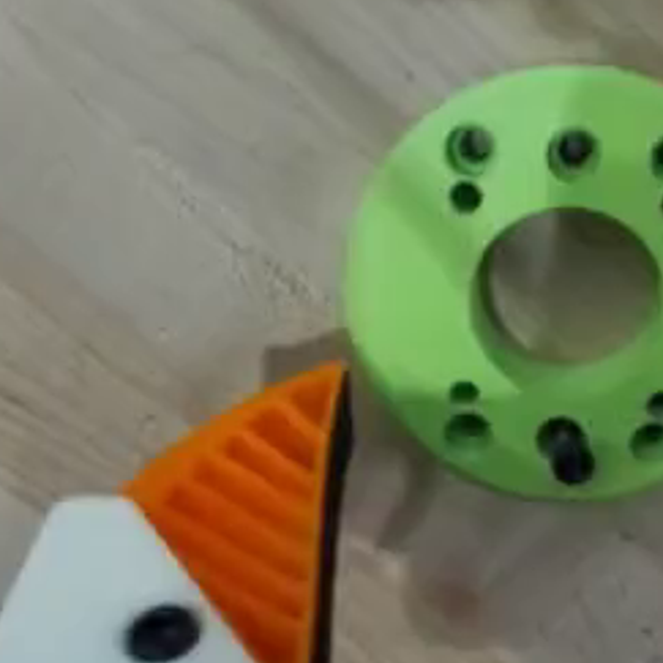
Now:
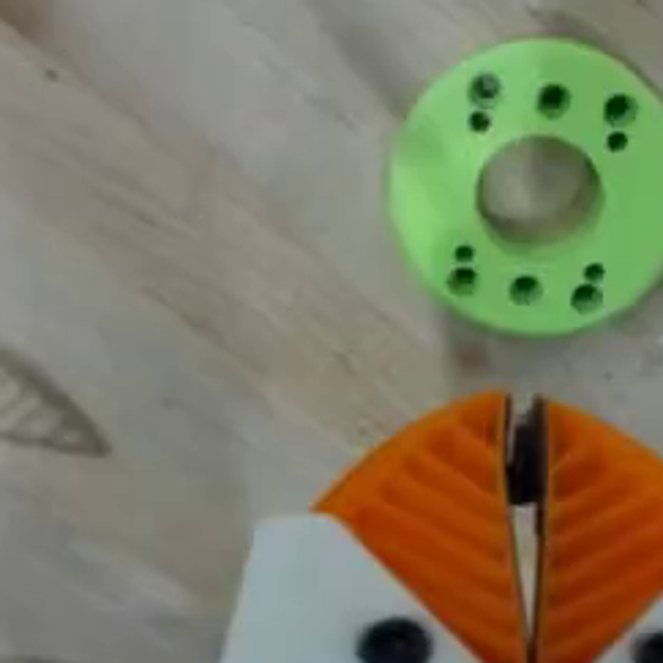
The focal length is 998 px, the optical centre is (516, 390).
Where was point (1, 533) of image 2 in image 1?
out of view
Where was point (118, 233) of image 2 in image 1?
out of view
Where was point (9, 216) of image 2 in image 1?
out of view
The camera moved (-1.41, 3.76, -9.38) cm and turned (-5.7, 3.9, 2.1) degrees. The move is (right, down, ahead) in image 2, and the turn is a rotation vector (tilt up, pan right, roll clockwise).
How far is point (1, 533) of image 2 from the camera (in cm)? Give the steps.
Same point in image 1: out of view, so can't triangulate
Depth by eye ≈ 36.1 cm
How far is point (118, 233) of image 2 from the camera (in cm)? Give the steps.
Same point in image 1: out of view, so can't triangulate
Depth by eye ≈ 31.4 cm
